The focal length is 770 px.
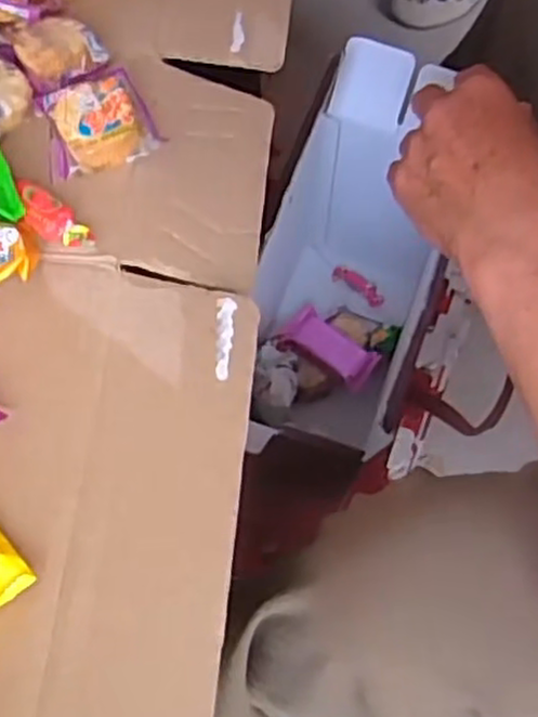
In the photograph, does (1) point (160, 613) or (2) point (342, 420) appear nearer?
(1) point (160, 613)

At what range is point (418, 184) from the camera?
39.3 cm

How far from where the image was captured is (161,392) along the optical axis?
363mm

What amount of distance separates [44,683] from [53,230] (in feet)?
0.683

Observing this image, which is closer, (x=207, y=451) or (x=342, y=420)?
(x=207, y=451)

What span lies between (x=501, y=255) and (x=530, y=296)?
25 millimetres

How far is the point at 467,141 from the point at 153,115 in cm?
17.2

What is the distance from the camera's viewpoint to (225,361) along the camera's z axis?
373 millimetres

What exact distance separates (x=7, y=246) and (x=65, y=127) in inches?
2.93

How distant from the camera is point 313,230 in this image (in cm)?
77.6

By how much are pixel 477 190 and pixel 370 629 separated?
0.203m

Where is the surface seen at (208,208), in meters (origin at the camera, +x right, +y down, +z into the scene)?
(-0.033, -0.081, 0.423)

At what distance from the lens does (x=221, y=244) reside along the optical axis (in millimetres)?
415

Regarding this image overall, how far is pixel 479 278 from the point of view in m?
0.354

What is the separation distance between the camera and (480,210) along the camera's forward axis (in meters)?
0.357

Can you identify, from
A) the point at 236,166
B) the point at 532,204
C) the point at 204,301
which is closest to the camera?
the point at 532,204

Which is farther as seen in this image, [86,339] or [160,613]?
[86,339]

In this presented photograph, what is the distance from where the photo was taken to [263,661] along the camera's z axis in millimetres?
403

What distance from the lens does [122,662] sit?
31.1 centimetres

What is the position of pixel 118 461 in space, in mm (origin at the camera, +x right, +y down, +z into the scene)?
(-67, 46, 346)

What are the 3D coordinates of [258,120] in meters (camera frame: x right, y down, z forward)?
(-0.006, -0.139, 0.458)

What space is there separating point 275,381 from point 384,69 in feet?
0.857

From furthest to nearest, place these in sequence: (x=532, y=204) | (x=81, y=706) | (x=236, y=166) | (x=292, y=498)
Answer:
(x=292, y=498) → (x=236, y=166) → (x=532, y=204) → (x=81, y=706)
